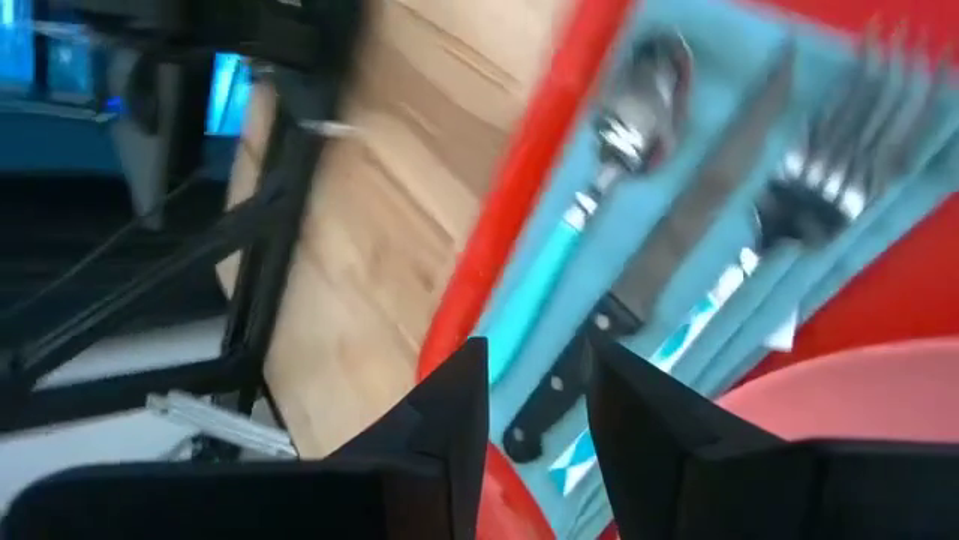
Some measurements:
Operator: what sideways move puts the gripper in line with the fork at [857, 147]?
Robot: 0.096 meters right
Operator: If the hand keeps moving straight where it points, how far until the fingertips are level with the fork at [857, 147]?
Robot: Roughly 0.048 meters
